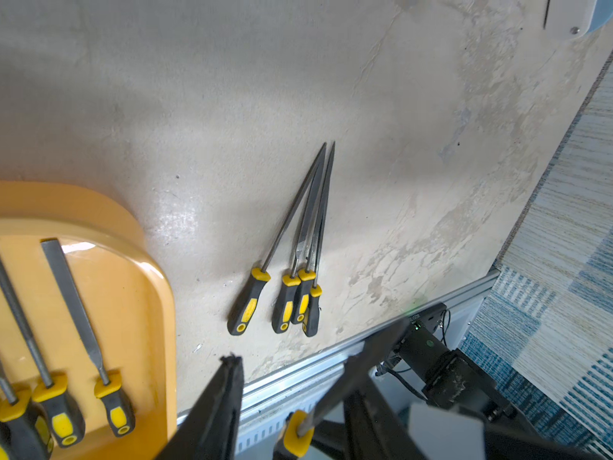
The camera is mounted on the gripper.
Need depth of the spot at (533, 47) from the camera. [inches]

roughly 11.7 inches

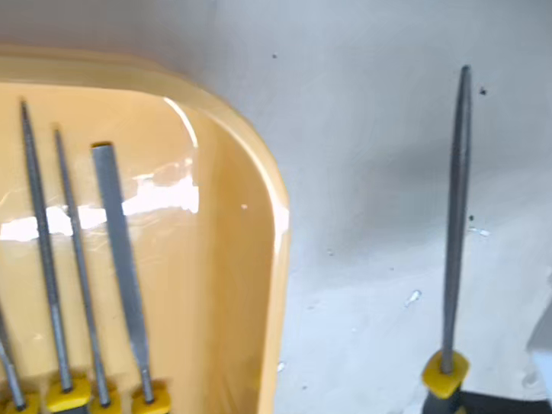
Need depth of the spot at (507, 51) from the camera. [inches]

roughly 8.9 inches

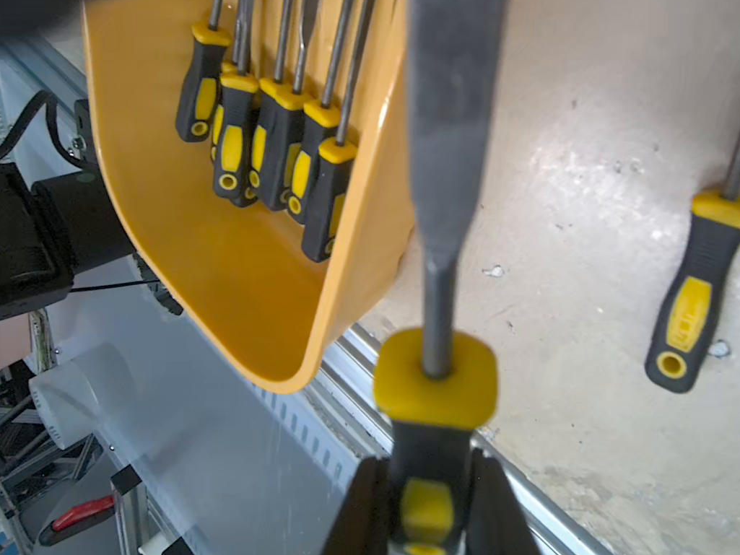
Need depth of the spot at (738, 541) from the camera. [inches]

roughly 6.7 inches

